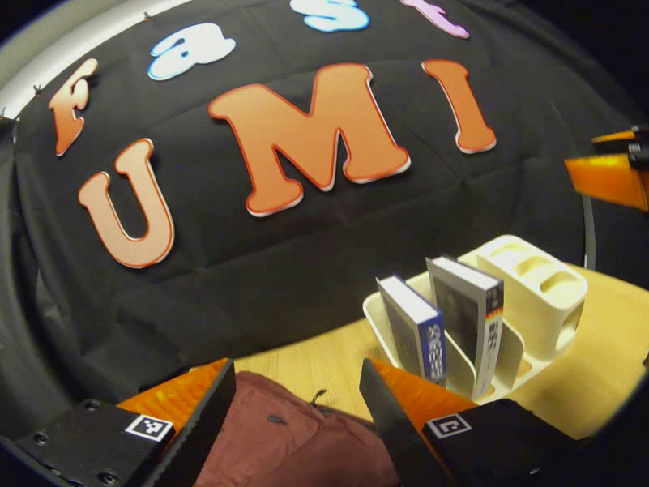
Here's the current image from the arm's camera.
camera to the spot at (424, 406) distance pls
[inches]
Answer:
3.2 inches.
Which sits further from the lens, the spot at (401, 226) or the spot at (436, 397)?
Answer:
The spot at (401, 226).
distance the spot at (151, 275) and the spot at (436, 397)
[inches]
Answer:
25.2 inches.
